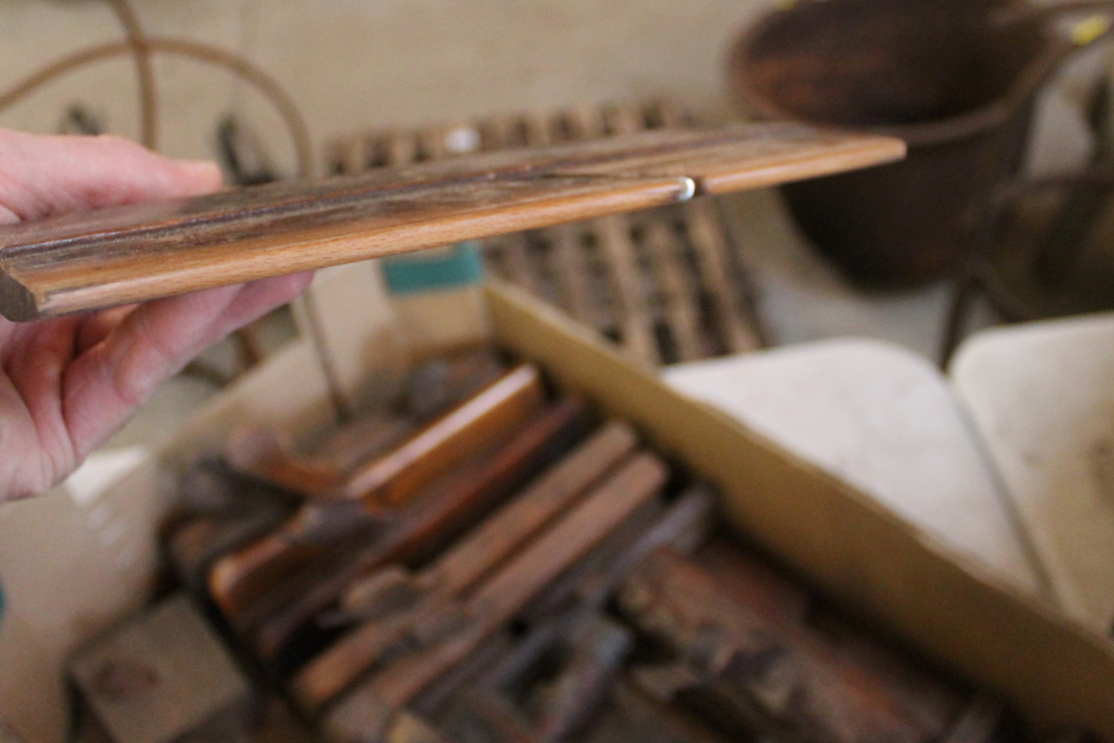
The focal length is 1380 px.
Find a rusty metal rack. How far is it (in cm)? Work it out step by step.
Location: (602, 258)
Opposite edges: (339, 138), (762, 336)
Size in pixels = sqrt((762 - 339)^2 + (336 - 138)^2) = 467 px
Physical size ≈ 51.5 cm
Distance = focal length * physical size / size in pixels = 1380 * 51.5 / 467 = 152.2 cm
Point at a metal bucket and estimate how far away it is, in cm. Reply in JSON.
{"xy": [905, 94], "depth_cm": 158.7}
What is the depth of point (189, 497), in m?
0.931
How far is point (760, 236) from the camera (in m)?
1.663
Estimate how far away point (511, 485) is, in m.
0.997
